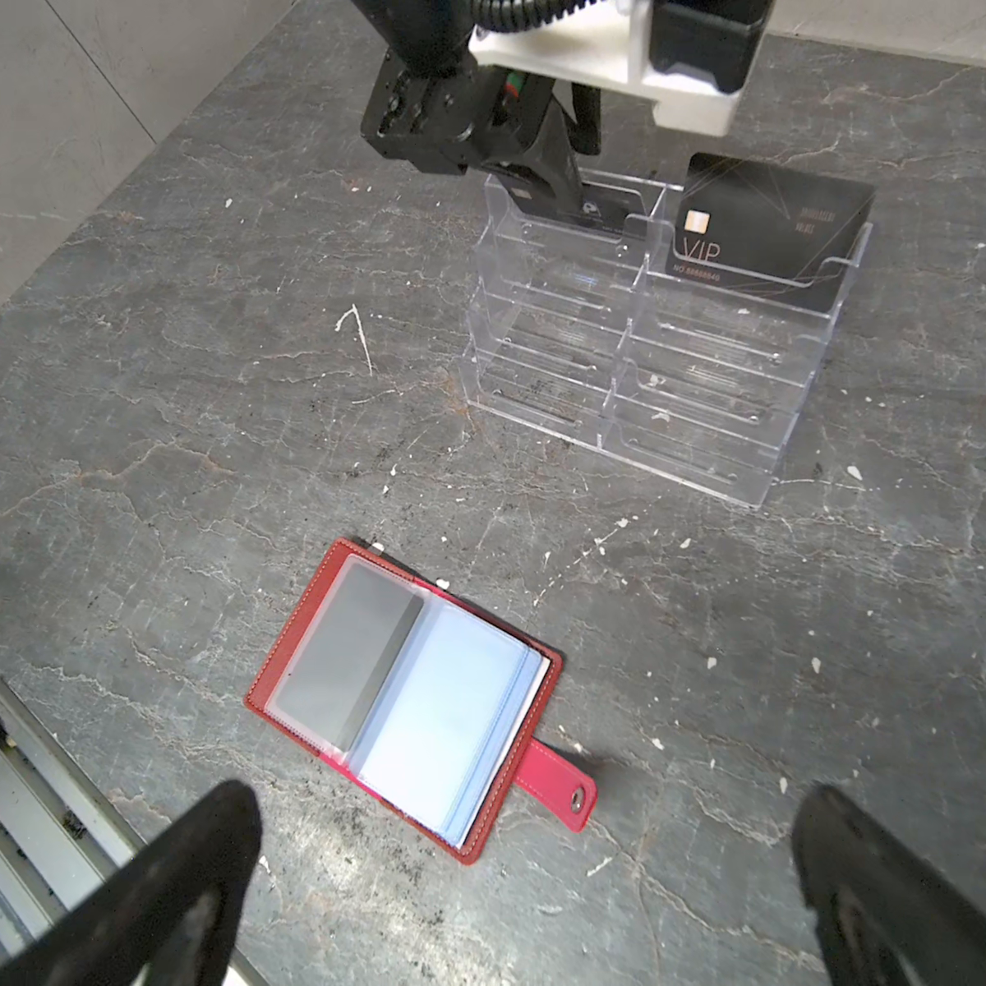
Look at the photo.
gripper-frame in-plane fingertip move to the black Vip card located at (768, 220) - 5in right; 3in up
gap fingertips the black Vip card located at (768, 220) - 11in
